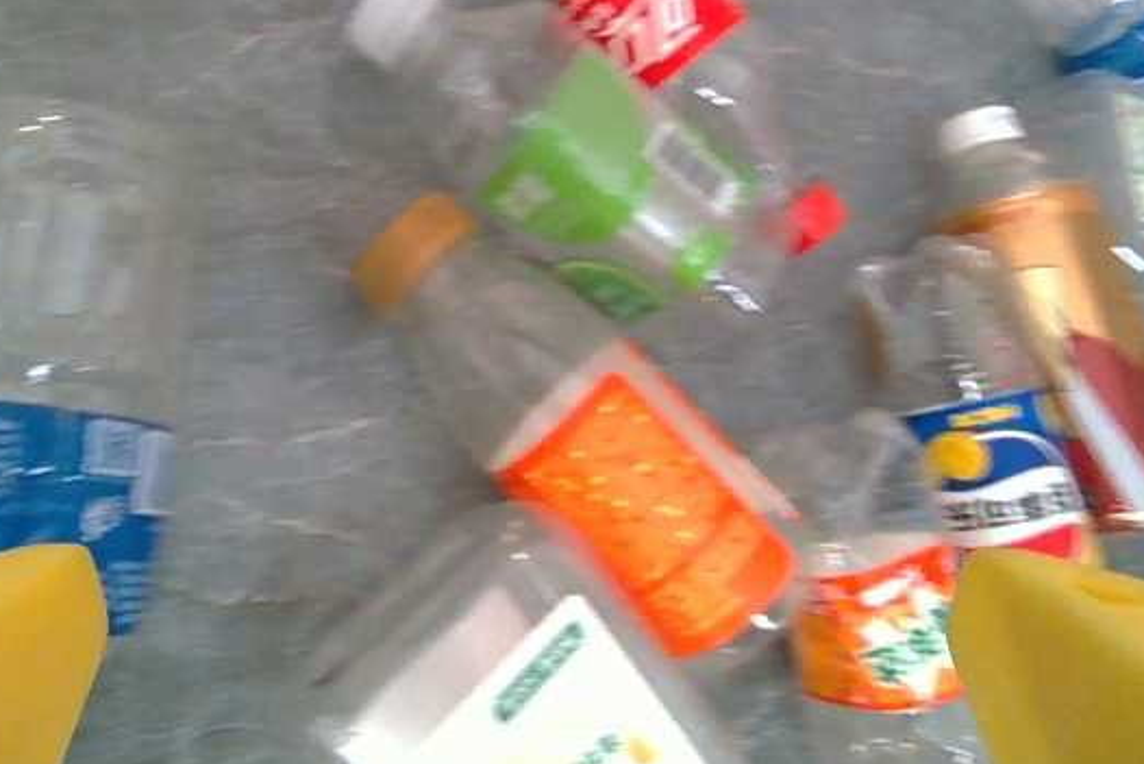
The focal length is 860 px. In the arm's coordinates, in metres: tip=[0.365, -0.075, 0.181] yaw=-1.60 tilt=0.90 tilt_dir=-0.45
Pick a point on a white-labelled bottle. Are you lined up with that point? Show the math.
White-labelled bottle: at (546, 704)
Where the gripper would land if lowered vertically: (255, 584)
Offset right in the image ≈ 0.064 m
Offset up in the image ≈ -0.027 m
Image right, in the arm's axes = (cos(yaw), sin(yaw)) = (cos(-1.60), sin(-1.60)) = (-0.029, -1.000)
Image up, in the arm's axes = (-sin(yaw), cos(yaw)) = (1.000, -0.029)
Move = offset right × image right + offset up × image up = 0.064 × (-0.029, -1.000) + (-0.027) × (1.000, -0.029) = (-0.029, -0.063) m
New position = tip + move = (0.365, -0.075) + (-0.029, -0.063) = (0.336, -0.138) m
Length of the move = √((-0.029)² + (-0.063)²) = 0.069 m
Lined up (within 0.02 m)? 0.069 ≥ 0.02, so no
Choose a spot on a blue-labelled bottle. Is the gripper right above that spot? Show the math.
Blue-labelled bottle: at (3, 486)
Where the gripper would land if lowered vertically: (255, 584)
Offset right in the image ≈ -0.061 m
Offset up in the image ≈ 0.019 m
Image right, in the arm's axes = (cos(yaw), sin(yaw)) = (cos(-1.60), sin(-1.60)) = (-0.029, -1.000)
Image up, in the arm's axes = (-sin(yaw), cos(yaw)) = (1.000, -0.029)
Move = offset right × image right + offset up × image up = -0.061 × (-0.029, -1.000) + 0.019 × (1.000, -0.029) = (0.021, 0.060) m
New position = tip + move = (0.365, -0.075) + (0.021, 0.060) = (0.386, -0.015) m
Length of the move = √(0.021² + 0.060²) = 0.064 m
Lined up (within 0.02 m)? 0.064 ≥ 0.02, so no
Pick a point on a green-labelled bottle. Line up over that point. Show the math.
Green-labelled bottle: at (590, 181)
Where the gripper would land if lowered vertically: (255, 584)
Offset right in the image ≈ 0.079 m
Offset up in the image ≈ 0.115 m
Image right, in the arm's axes = (cos(yaw), sin(yaw)) = (cos(-1.60), sin(-1.60)) = (-0.029, -1.000)
Image up, in the arm's axes = (-sin(yaw), cos(yaw)) = (1.000, -0.029)
Move = offset right × image right + offset up × image up = 0.079 × (-0.029, -1.000) + 0.115 × (1.000, -0.029) = (0.113, -0.082) m
New position = tip + move = (0.365, -0.075) + (0.113, -0.082) = (0.478, -0.157) m
Length of the move = √(0.113² + (-0.082)²) = 0.140 m
Lined up before the move (within 0.02 m)? 0.140 ≥ 0.02, so no
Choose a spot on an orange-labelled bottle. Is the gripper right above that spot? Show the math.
Orange-labelled bottle: at (644, 497)
Where the gripper would land if lowered vertically: (255, 584)
Offset right in the image ≈ 0.091 m
Offset up in the image ≈ 0.023 m
Image right, in the arm's axes = (cos(yaw), sin(yaw)) = (cos(-1.60), sin(-1.60)) = (-0.029, -1.000)
Image up, in the arm's axes = (-sin(yaw), cos(yaw)) = (1.000, -0.029)
Move = offset right × image right + offset up × image up = 0.091 × (-0.029, -1.000) + 0.023 × (1.000, -0.029) = (0.020, -0.092) m
New position = tip + move = (0.365, -0.075) + (0.020, -0.092) = (0.385, -0.167) m
Length of the move = √(0.020² + (-0.092)²) = 0.094 m
Lined up (within 0.02 m)? 0.094 ≥ 0.02, so no
